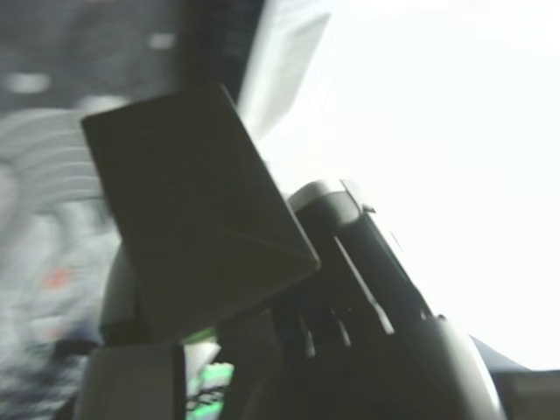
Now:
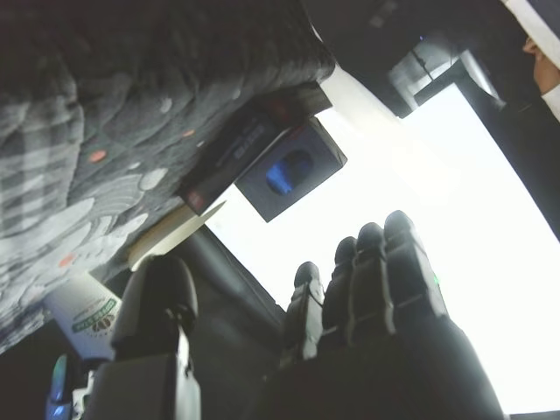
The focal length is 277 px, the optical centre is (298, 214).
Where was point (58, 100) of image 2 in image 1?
out of view
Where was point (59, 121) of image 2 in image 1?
out of view
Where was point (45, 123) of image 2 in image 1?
out of view
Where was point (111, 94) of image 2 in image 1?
out of view
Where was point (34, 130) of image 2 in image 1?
out of view
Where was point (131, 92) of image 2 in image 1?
out of view
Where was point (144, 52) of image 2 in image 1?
out of view
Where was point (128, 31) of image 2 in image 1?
out of view
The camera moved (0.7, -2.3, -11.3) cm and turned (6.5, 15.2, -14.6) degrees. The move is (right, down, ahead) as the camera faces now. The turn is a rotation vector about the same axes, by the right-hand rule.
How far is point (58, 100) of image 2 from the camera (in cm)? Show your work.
Same point in image 1: out of view, so can't triangulate
Estimated depth ~ 9.9 cm
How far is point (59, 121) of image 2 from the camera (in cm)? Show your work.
Same point in image 1: out of view, so can't triangulate
Estimated depth ~ 10.2 cm
